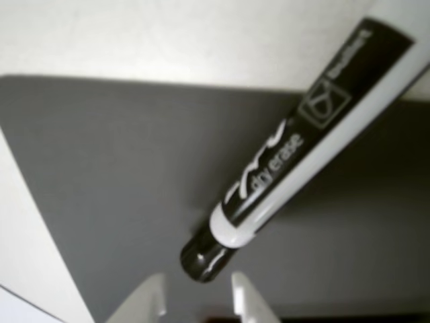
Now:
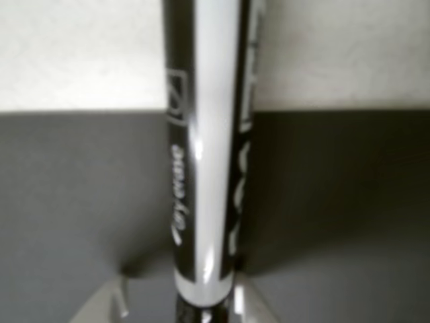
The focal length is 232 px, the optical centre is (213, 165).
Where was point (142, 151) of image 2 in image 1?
[232, 120]
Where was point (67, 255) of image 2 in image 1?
[148, 202]
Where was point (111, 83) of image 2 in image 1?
[220, 56]
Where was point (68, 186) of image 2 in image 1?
[162, 143]
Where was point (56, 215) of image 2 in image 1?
[146, 167]
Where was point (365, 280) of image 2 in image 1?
[409, 260]
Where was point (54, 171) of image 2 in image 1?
[154, 130]
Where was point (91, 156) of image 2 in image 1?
[188, 120]
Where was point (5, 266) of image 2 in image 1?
[92, 205]
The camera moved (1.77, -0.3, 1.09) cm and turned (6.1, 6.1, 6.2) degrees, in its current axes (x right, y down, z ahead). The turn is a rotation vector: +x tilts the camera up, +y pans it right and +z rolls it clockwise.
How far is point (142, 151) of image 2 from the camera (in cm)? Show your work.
In image 1: (232, 120)
Lens distortion: small
With the camera's turn undone = (232, 120) rotated by (-6.1, -6.1, -6.2) degrees = (204, 145)
Parallax in x = 204 − 142 = 62 px
Pixels from centre = 204 − 213 = -9 px
Depth = (focal length × move right − pixels from centre × move ahead) ÷ parallax = (232 × 1.77 − (-9) × 1.09) ÷ 62 = (410.64 − (-9.81)) ÷ 62 = 420.45 ÷ 62 = 6.8 cm
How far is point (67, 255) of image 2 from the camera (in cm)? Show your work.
In image 1: (148, 202)
Lens distortion: small
With the camera's turn undone = (148, 202) rotated by (-6.1, -6.1, -6.2) degrees = (125, 238)
Parallax in x = 125 − 67 = 58 px
Pixels from centre = 125 − 213 = -88 px
Depth = (focal length × move right − pixels from centre × move ahead) ÷ parallax = (232 × 1.77 − (-88) × 1.09) ÷ 58 = (410.64 − (-95.92)) ÷ 58 = 506.56 ÷ 58 = 8.7 cm
